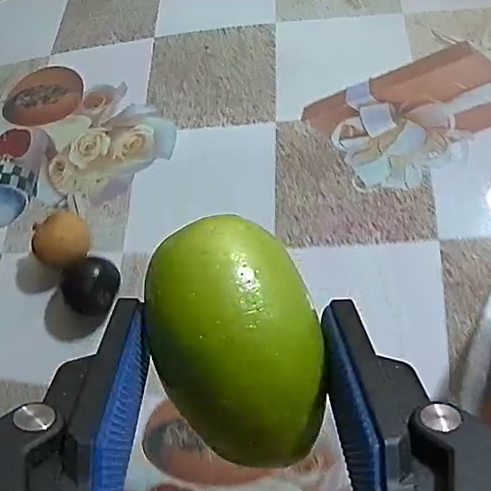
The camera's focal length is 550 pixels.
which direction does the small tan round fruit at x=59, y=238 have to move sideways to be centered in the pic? right
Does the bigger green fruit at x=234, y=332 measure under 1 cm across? no
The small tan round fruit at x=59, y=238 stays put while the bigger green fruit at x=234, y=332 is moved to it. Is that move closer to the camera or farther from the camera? farther
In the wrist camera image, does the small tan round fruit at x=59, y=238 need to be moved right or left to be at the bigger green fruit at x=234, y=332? right
